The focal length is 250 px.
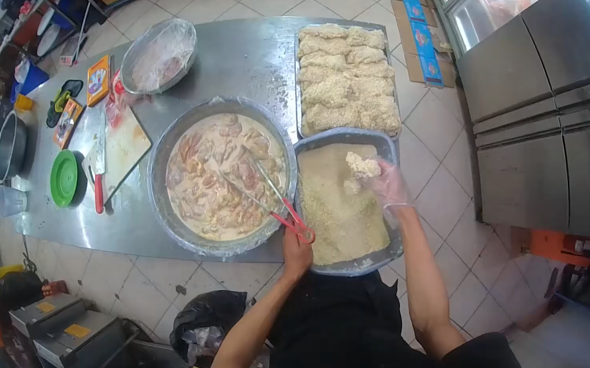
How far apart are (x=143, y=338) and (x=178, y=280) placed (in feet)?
2.401

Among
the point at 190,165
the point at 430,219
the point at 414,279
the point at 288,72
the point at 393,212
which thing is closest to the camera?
the point at 414,279

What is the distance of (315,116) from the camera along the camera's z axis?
572mm

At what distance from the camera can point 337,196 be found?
60.0 cm

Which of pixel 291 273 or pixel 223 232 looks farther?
pixel 223 232

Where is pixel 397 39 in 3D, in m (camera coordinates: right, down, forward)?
(0.745, -1.121, 1.507)

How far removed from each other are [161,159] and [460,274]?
1919 millimetres

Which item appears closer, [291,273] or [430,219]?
[291,273]

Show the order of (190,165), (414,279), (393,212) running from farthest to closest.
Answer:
(190,165) → (393,212) → (414,279)

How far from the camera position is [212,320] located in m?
1.105

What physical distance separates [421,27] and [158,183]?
6.986 ft

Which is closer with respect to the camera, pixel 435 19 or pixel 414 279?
pixel 414 279

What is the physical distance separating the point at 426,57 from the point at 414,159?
2.828 feet

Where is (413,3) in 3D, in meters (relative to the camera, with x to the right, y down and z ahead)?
(0.989, -1.633, 1.534)

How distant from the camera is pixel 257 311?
43.0cm

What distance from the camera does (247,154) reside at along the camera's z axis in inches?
23.33

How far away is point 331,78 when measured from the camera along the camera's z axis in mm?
580

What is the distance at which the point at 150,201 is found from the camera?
530mm

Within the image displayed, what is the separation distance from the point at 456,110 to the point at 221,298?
81.36 inches

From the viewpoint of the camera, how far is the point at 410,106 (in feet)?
4.855

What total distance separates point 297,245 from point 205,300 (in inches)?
44.72

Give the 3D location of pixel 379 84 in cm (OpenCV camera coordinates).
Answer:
(22.1, -27.0, 58.8)

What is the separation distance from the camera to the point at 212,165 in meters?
0.598
